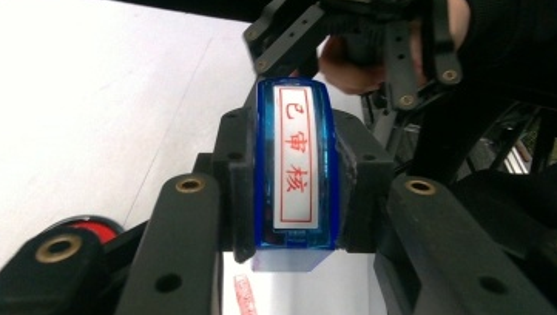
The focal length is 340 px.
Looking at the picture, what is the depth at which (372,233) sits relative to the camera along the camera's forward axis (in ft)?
0.292

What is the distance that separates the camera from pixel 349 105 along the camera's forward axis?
0.389 m

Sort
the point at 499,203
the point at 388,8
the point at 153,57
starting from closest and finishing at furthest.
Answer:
the point at 388,8 → the point at 499,203 → the point at 153,57

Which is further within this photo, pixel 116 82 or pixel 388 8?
pixel 116 82

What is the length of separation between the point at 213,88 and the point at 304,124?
0.295m

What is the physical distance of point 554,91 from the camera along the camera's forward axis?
0.327 meters

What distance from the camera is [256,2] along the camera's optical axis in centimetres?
54.8

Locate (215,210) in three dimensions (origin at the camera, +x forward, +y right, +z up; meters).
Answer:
(0.069, -0.013, -0.011)

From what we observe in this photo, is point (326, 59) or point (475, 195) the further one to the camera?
point (475, 195)

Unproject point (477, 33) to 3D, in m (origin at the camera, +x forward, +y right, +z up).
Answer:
(0.254, 0.146, 0.091)

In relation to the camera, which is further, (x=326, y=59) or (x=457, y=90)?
(x=457, y=90)

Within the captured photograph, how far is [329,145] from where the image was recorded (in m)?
0.098

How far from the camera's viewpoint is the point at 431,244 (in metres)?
0.061

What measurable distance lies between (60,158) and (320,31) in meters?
0.242

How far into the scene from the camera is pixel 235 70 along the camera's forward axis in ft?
1.330

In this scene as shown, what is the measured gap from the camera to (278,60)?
17.8 cm

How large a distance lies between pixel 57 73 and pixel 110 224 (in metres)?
0.222

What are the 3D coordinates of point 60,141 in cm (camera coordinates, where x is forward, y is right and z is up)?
(29.4, -19.7, 1.5)

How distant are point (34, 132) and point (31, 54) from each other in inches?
5.26

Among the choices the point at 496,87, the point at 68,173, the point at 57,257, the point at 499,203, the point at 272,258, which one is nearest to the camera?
the point at 57,257

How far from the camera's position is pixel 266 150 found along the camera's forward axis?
0.096 metres

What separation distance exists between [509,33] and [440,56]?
15.3 cm

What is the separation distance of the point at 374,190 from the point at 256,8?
1.756ft
